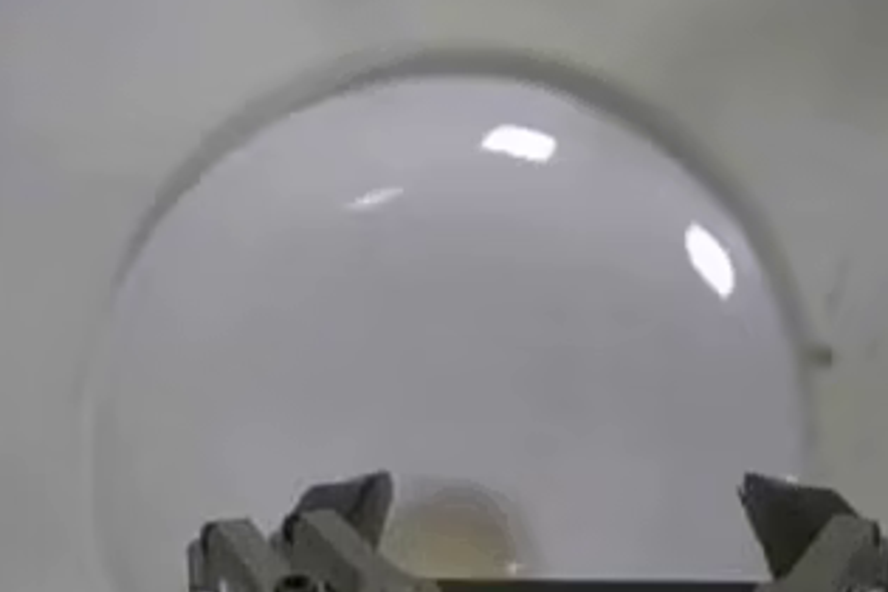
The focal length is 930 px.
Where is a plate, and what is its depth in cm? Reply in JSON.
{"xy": [435, 286], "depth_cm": 42.3}
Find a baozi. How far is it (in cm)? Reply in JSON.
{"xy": [452, 531], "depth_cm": 42.2}
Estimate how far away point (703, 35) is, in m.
0.451
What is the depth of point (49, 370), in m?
0.398
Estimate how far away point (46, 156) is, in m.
0.402
